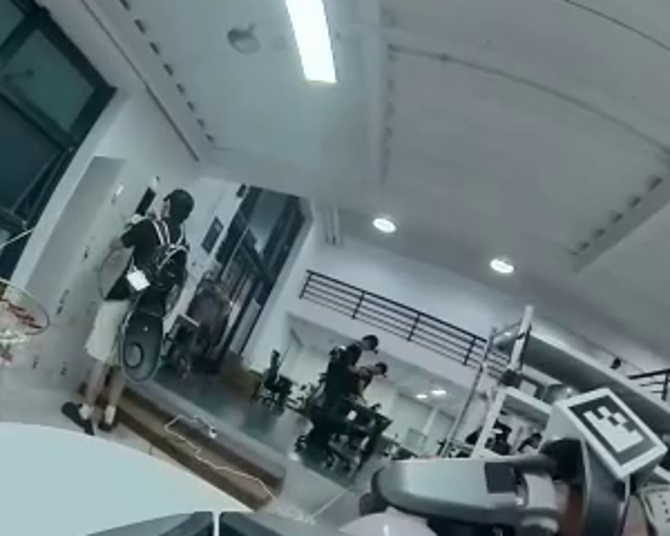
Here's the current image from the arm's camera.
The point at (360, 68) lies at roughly 2.3 metres from the camera.
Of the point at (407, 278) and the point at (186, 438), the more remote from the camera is the point at (407, 278).
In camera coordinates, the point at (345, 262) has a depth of 6.0 metres.
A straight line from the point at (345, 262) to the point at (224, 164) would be 3.0 metres long.
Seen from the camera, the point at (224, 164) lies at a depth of 3.5 metres.
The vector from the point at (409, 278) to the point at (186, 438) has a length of 4.6 metres.
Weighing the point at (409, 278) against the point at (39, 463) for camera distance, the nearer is the point at (39, 463).
